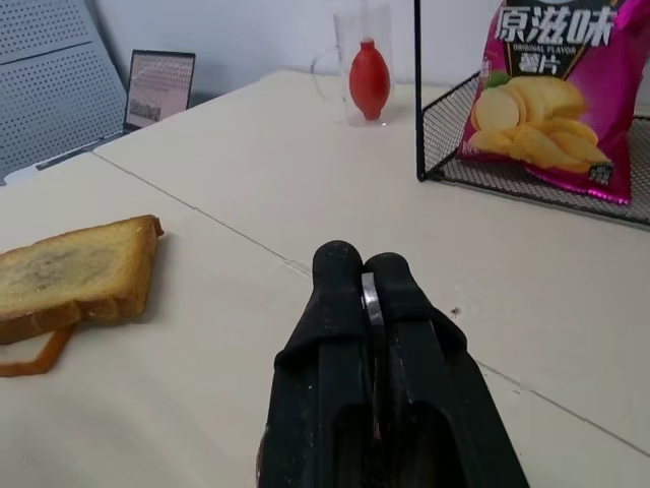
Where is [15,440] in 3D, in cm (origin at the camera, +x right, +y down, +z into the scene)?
(-16.8, 10.9, 21.6)

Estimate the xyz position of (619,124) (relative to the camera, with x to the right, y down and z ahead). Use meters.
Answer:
(0.204, -0.081, 0.268)

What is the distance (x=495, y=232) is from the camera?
0.974ft

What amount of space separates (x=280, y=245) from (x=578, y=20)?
254 mm

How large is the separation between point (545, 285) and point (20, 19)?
4.940 ft

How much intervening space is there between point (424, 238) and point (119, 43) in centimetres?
132.1

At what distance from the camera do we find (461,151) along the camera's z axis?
35.9cm

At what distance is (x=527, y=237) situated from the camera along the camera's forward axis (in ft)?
0.94

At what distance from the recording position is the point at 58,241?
328 mm

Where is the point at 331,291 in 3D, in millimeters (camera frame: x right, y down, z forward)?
(2, 10, 81)

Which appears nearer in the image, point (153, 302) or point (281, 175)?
point (153, 302)

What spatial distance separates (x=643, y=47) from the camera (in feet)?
0.82

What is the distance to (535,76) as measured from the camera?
277 millimetres

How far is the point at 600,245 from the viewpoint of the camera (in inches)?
10.60

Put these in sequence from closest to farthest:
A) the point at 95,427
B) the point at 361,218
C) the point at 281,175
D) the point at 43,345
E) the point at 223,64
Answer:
the point at 95,427 → the point at 43,345 → the point at 361,218 → the point at 281,175 → the point at 223,64

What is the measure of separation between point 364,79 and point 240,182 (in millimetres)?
187

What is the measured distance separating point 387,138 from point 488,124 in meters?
0.15

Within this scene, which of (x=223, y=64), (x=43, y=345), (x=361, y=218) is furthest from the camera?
(x=223, y=64)

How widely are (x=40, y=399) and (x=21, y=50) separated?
1348 millimetres

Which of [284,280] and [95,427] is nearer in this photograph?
[95,427]

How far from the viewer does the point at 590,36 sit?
0.25m

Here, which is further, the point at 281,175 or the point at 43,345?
the point at 281,175

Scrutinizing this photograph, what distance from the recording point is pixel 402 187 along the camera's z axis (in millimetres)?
368
